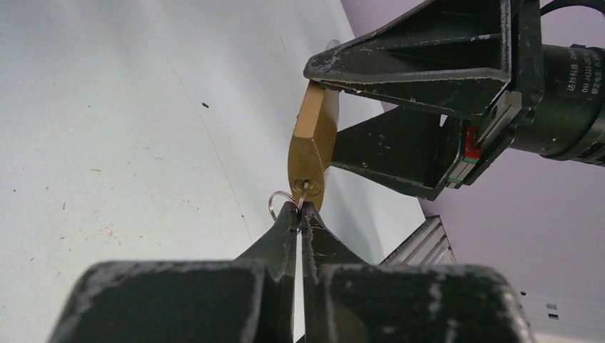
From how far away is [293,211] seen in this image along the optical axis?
129mm

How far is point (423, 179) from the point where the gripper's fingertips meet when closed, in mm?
88

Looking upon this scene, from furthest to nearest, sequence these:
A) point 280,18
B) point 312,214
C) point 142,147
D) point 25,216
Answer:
point 280,18 > point 142,147 > point 25,216 > point 312,214

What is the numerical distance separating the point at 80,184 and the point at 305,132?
0.725 feet

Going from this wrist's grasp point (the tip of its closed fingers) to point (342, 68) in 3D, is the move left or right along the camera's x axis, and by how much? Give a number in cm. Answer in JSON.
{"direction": "right", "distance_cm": 1.8}

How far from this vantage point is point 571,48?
0.154 metres

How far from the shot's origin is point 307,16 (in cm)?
56.1

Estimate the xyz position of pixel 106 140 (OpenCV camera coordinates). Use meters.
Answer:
(-0.178, -0.028, 0.273)

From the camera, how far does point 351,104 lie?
579 millimetres

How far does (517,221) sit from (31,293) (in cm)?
73.0

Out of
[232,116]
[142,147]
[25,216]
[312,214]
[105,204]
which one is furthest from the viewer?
[232,116]

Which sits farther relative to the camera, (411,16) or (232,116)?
(232,116)

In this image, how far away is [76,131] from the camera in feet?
0.851

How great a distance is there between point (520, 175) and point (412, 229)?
0.230 meters

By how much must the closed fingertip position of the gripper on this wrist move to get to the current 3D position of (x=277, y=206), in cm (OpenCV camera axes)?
(-3.2, 2.5, 24.0)

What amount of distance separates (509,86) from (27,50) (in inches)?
13.62

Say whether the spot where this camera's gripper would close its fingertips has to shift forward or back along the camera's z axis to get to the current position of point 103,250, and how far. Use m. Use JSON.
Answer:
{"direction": "forward", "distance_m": 0.100}

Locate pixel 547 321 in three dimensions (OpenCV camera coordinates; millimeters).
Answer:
(455, 281, 570)

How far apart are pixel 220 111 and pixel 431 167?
0.852ft

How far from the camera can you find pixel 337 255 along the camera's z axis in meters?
0.083

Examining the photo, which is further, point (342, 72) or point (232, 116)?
point (232, 116)

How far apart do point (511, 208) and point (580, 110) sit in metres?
0.552

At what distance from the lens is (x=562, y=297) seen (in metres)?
0.586

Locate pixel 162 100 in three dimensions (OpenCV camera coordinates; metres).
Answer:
(-0.150, -0.075, 0.321)

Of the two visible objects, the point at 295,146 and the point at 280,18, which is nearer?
the point at 295,146

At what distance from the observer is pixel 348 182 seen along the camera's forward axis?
505mm

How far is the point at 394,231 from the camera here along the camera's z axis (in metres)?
0.561
